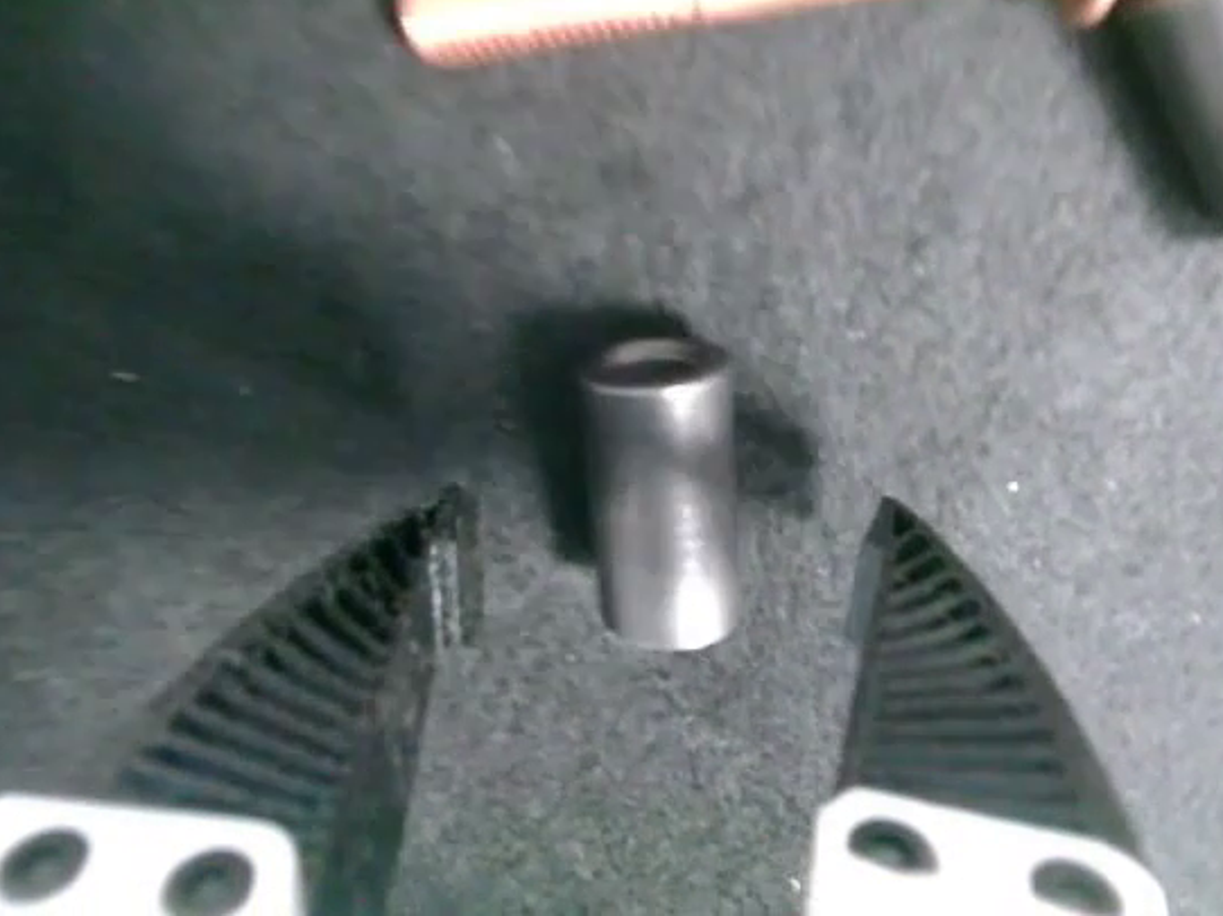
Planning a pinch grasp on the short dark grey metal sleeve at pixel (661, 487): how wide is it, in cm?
1.8 centimetres
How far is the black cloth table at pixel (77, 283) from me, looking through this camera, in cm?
13.7 centimetres
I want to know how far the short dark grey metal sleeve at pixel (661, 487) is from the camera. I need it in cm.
12.4 centimetres
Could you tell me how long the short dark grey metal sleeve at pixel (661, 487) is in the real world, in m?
0.040 metres
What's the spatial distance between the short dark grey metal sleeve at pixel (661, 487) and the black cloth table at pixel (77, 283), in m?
0.081 metres
